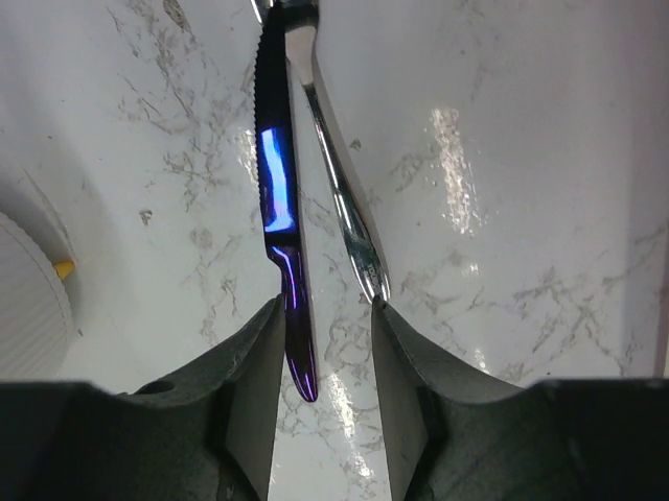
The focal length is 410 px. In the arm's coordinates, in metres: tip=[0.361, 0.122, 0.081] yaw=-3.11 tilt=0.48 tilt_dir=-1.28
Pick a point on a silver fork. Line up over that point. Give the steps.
Silver fork: at (368, 261)
Spot straight below the gripper: (345, 240)
Error right in the image: about 0.013 m
Error up in the image: about -0.010 m
Image right, in the arm's axes = (cos(yaw), sin(yaw)) = (cos(-3.11), sin(-3.11)) = (-1.000, -0.032)
Image up, in the arm's axes = (-sin(yaw), cos(yaw)) = (0.032, -1.000)
Move = error right * image right + error up * image up = 0.013 * (-1.000, -0.032) + (-0.010) * (0.032, -1.000) = (-0.013, 0.010) m
New position = tip + move = (0.361, 0.122) + (-0.013, 0.010) = (0.348, 0.132) m
Length of the move = sqrt((-0.013)^2 + 0.010^2) = 0.016 m
Lined up before moving (within 0.02 m)? 0.016 < 0.02, so yes
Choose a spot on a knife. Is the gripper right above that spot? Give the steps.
Knife: at (275, 153)
Spot straight below the gripper: (345, 240)
Error right in the image: about -0.033 m
Error up in the image: about 0.045 m
Image right, in the arm's axes = (cos(yaw), sin(yaw)) = (cos(-3.11), sin(-3.11)) = (-1.000, -0.032)
Image up, in the arm's axes = (-sin(yaw), cos(yaw)) = (0.032, -1.000)
Move = error right * image right + error up * image up = -0.033 * (-1.000, -0.032) + 0.045 * (0.032, -1.000) = (0.034, -0.044) m
New position = tip + move = (0.361, 0.122) + (0.034, -0.044) = (0.395, 0.078) m
Length of the move = sqrt(0.034^2 + (-0.044)^2) = 0.056 m
Lined up (within 0.02 m)? 0.056 >= 0.02, so no
